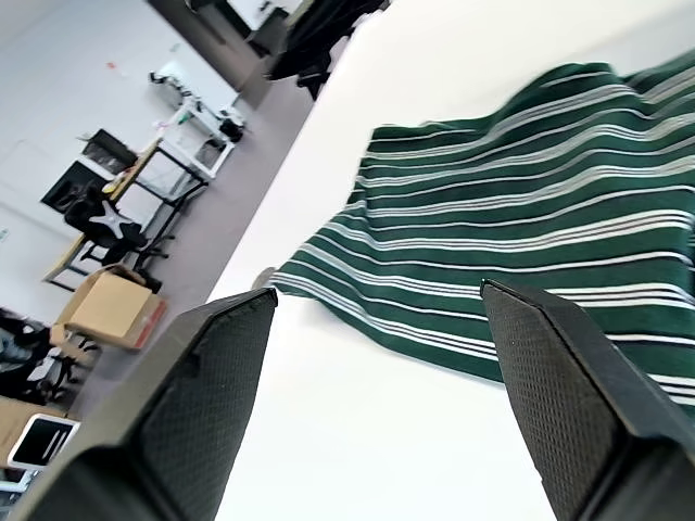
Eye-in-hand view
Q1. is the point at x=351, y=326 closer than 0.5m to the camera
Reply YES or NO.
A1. YES.

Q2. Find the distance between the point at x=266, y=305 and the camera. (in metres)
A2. 0.096

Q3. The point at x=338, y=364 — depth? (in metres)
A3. 0.274

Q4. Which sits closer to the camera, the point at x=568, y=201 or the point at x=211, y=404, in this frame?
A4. point at x=211, y=404

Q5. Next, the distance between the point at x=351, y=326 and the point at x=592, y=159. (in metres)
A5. 0.214

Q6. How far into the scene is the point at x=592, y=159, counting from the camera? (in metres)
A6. 0.224

